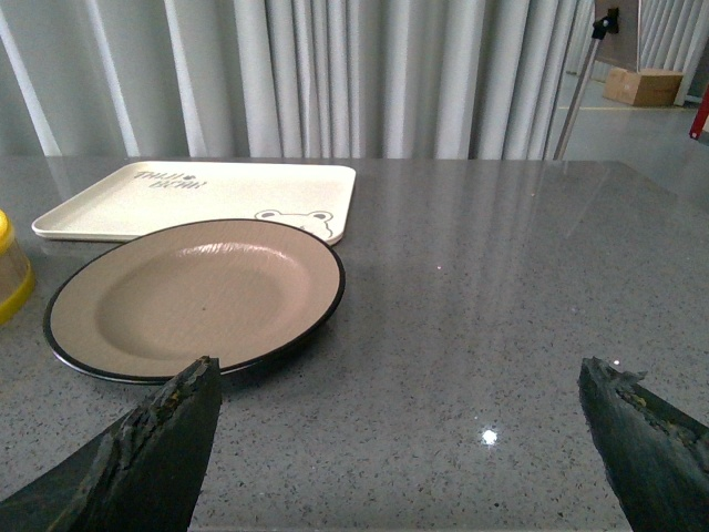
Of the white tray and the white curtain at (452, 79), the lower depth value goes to the white tray.
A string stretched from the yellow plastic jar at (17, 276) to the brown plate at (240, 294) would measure 20.9 cm.
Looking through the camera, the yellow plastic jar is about 39.9 cm away.
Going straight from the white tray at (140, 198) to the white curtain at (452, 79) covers 52.5 cm.
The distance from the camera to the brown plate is 38.8 cm.
